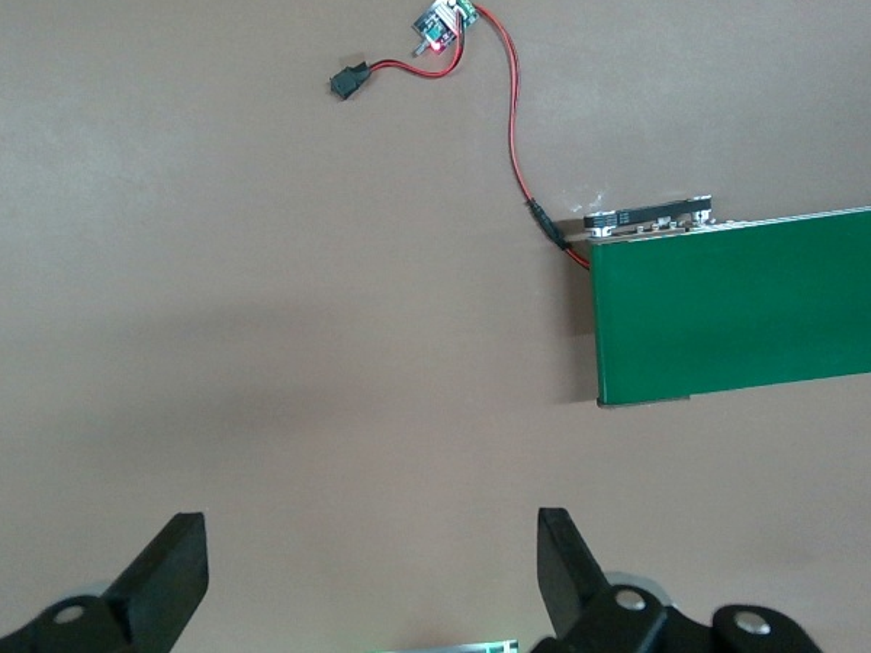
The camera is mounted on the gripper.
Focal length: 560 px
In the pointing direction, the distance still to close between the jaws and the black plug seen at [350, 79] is 37 cm.
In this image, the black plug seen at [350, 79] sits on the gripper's left.
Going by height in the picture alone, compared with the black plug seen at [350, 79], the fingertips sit lower.
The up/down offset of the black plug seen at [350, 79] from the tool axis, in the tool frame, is 24 cm up.
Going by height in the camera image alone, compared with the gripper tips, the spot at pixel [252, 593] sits lower.
